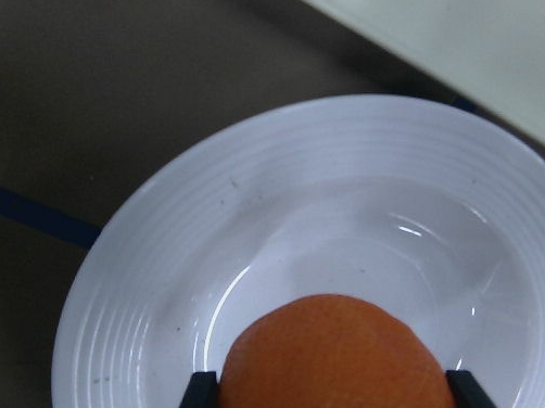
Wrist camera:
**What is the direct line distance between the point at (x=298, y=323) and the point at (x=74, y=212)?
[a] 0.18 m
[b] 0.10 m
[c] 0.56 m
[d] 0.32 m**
b

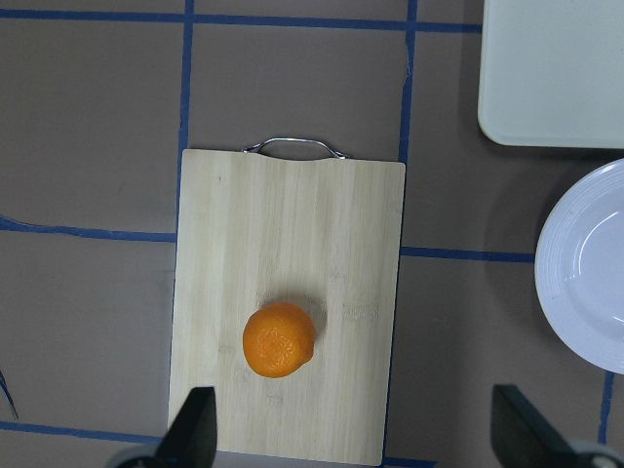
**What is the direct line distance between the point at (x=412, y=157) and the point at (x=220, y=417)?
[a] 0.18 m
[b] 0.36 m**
b

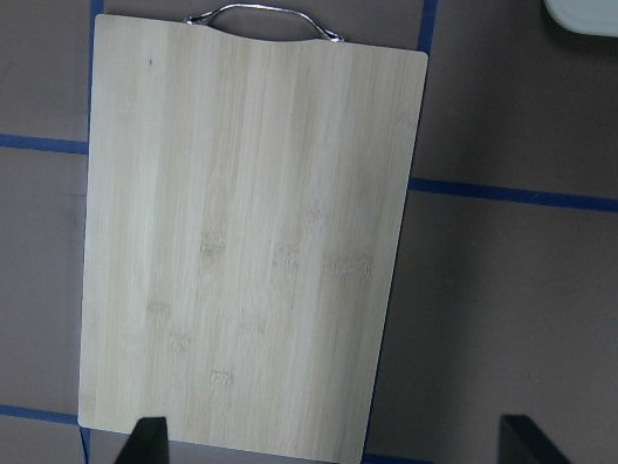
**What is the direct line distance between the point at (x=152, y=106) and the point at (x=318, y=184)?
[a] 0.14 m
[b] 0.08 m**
a

